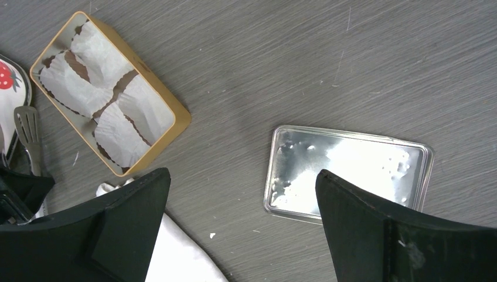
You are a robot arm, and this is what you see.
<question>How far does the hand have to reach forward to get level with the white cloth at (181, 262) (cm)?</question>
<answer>1.8 centimetres</answer>
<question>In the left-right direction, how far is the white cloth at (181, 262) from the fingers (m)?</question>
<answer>left 0.086 metres</answer>
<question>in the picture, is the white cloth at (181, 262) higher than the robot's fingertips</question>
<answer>no</answer>
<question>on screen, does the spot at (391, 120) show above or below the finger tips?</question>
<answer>above</answer>
